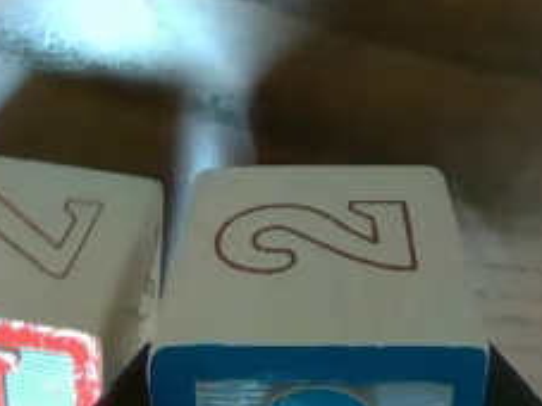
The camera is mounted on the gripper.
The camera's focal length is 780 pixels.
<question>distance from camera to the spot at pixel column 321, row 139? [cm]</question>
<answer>The camera is 10.4 centimetres from the spot at pixel column 321, row 139.</answer>
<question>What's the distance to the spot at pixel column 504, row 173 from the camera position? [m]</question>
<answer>0.104 metres from the camera.</answer>
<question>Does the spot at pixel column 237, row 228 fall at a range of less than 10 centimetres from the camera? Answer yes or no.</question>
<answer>yes</answer>
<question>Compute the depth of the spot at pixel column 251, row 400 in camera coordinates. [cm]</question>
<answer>The camera is 7.3 centimetres from the spot at pixel column 251, row 400.</answer>
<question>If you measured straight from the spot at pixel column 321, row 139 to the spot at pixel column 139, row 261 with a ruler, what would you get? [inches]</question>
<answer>Around 1.1 inches, point to point.</answer>
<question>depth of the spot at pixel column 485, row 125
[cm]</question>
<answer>Close to 10.0 centimetres.</answer>
